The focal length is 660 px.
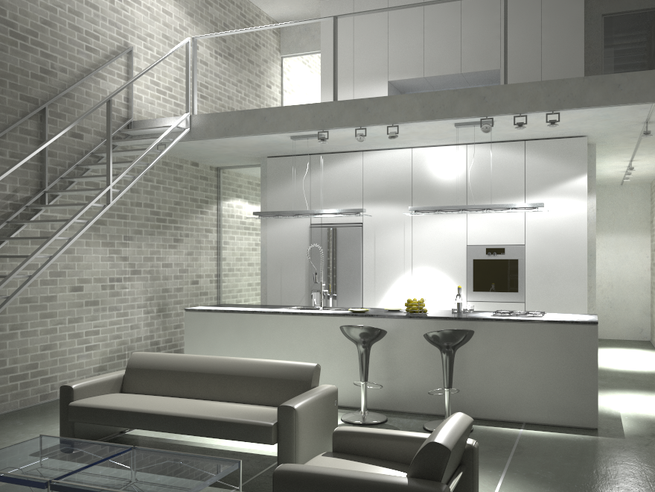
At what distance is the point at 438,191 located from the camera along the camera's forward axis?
8.44 metres

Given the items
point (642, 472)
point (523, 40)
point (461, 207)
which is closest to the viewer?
point (642, 472)

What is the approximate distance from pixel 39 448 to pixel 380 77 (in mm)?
8269

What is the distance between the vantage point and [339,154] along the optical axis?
8.95 metres

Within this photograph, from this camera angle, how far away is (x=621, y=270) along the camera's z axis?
12.8 meters

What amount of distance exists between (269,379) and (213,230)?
535 cm

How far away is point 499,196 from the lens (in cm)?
815

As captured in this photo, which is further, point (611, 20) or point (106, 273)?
point (611, 20)

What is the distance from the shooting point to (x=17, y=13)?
6790 mm

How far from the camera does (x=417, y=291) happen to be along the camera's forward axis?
8511 mm

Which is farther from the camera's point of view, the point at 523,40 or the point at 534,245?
the point at 523,40

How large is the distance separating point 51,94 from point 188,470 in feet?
16.2

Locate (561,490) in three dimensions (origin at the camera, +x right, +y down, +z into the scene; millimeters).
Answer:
(1561, 1626, 4380)

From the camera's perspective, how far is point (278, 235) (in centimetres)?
926

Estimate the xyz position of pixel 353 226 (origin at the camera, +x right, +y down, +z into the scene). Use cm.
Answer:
(35, -25, 881)

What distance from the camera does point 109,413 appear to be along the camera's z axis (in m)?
4.99

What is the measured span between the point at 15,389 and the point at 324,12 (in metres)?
7.85

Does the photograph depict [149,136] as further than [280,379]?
Yes

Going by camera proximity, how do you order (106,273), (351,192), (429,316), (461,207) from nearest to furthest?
(429,316) → (461,207) → (106,273) → (351,192)

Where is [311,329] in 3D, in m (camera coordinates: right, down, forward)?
(-0.17, 0.88, 6.99)

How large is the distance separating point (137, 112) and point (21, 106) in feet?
6.26

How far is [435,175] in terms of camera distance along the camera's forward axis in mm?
8458

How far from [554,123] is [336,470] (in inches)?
184
